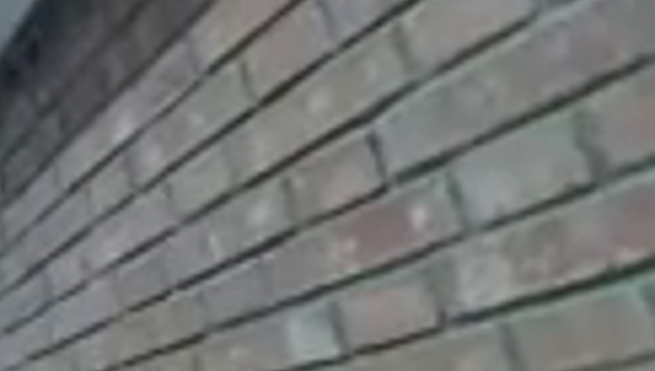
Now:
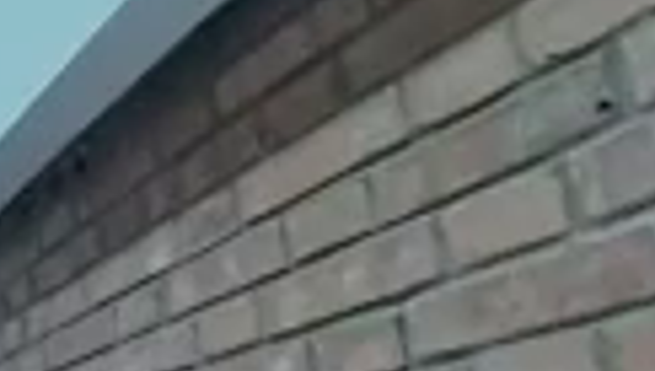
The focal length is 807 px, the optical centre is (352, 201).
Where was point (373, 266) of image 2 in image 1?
[338, 88]
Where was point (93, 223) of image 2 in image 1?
[54, 106]
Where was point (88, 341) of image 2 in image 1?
[66, 228]
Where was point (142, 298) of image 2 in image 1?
[112, 172]
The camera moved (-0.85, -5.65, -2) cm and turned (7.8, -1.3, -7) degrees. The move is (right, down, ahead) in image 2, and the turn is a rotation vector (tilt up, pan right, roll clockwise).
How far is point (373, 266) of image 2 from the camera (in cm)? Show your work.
Match in image 1: (338, 88)
Lens distortion: small
Corrected for the turn = (338, 88) rotated by (-7.8, 1.3, 7) degrees = (363, 199)
Shift in y = 199 - 266 = -67 px
Pixels from centre = 199 - 201 = -2 px
Depth = (focal length * move down - pixels from centre * move ahead) / shift = (807 * (-5.65) - (-2) * (-2)) / (-67) = (-4559.55 - 4) / (-67) = -4563.55 / (-67) = 68.1 cm
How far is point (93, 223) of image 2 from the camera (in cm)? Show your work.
Match in image 1: (54, 106)
Lens distortion: too large to triangulate
Depth: about 103.6 cm
